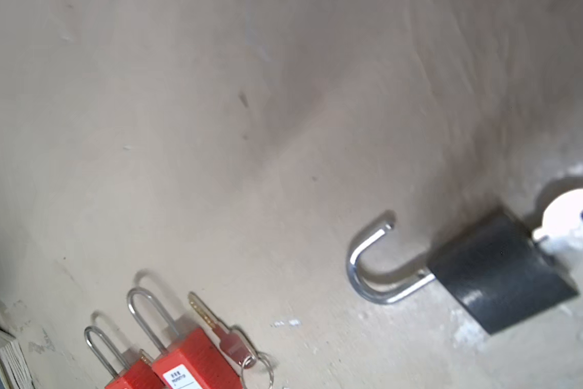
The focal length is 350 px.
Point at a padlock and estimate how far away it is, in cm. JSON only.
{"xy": [191, 364], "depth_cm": 19.6}
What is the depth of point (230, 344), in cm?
19.8
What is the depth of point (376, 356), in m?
0.16
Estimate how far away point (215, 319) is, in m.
0.20
